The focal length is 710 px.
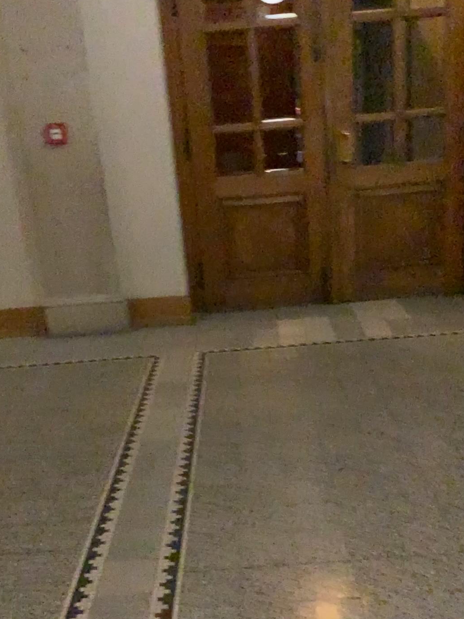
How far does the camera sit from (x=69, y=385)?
4.44 m

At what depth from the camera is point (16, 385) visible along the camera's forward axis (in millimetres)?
4522

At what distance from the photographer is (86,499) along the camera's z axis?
121 inches

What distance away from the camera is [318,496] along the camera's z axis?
2.94m

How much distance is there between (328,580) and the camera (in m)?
2.39

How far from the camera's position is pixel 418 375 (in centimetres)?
414

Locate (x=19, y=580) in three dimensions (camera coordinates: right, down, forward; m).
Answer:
(-0.76, 0.97, 2.54)

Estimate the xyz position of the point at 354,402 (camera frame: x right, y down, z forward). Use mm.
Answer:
(668, 508, 3853)

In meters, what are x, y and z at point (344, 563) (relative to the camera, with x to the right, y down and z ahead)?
(0.40, 0.90, 2.48)

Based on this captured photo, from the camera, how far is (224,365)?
181 inches

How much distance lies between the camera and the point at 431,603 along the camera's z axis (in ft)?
7.32

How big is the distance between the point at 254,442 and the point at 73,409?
118 centimetres

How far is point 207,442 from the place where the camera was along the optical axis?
351 centimetres
